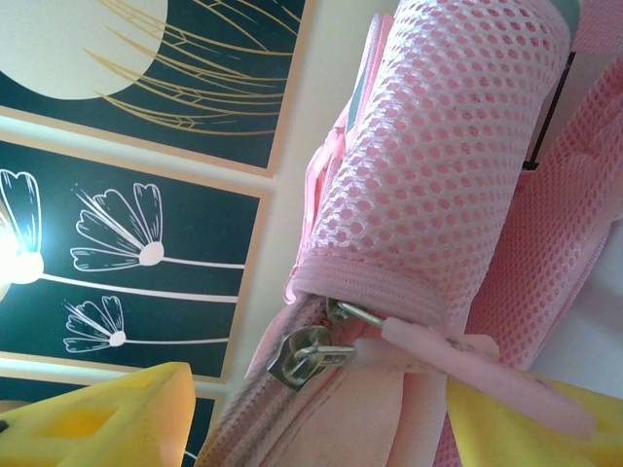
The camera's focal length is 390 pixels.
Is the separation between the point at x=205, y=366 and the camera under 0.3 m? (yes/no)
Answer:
No.
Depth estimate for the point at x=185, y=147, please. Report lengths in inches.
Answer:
20.4 in.
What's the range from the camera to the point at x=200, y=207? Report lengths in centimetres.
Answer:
54.6 cm.
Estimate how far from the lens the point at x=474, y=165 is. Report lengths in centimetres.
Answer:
11.4 cm.
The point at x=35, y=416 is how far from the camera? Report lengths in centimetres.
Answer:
6.5 cm.
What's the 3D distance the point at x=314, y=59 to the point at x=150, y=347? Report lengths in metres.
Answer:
0.488 m.
